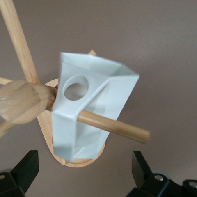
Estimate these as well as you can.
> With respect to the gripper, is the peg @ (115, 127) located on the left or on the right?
right
